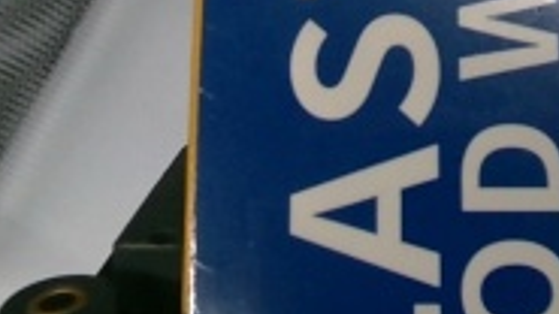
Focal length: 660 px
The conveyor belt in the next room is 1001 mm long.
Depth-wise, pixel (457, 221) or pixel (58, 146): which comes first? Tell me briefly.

Pretty sure it's pixel (457, 221).

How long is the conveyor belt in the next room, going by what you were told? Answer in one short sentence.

The conveyor belt is 1001 mm long.

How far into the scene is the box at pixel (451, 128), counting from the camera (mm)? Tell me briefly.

68 mm, roughly.

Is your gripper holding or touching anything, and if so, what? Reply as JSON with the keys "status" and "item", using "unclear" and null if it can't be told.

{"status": "unclear", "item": null}

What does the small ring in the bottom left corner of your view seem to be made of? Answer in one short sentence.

The ring seems to be made of a brass-coloured metal.

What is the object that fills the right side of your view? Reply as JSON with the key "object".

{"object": "blue box with large white letters"}

